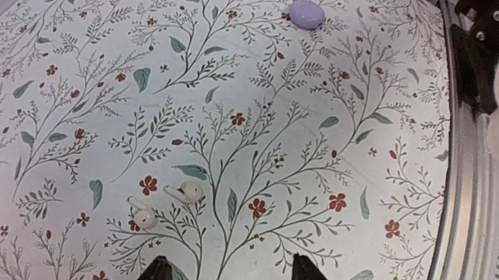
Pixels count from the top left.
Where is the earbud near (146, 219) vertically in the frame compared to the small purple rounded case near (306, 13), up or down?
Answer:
down
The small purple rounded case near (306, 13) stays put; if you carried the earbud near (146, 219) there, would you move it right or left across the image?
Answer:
right
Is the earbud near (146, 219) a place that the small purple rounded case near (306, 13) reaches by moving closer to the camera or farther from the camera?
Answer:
closer
